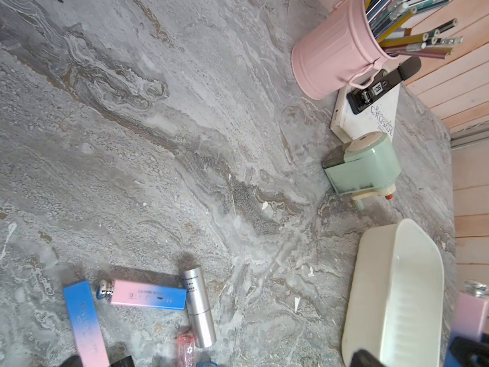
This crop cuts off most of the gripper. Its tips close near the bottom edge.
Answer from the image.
1. Find the depth of the green sharpener seen at (363, 168). I need it in millimetres.
365
2. Is the green sharpener seen at (363, 168) positioned to the left or right of the gripper in this frame?
right
